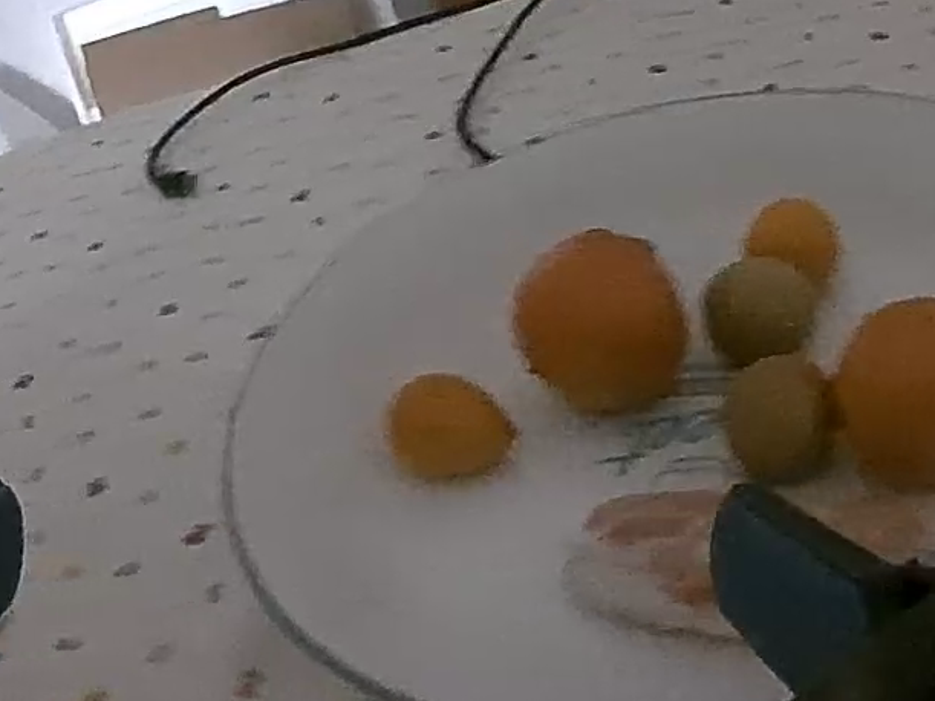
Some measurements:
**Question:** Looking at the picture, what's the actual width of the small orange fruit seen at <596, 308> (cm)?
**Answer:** Approx. 3.7 centimetres.

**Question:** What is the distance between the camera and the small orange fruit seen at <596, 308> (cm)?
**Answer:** Approx. 24.5 centimetres.

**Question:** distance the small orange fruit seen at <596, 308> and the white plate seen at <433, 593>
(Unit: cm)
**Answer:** Approx. 7.1 centimetres.

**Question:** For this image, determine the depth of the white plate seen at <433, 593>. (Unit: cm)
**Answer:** Approx. 21.9 centimetres.

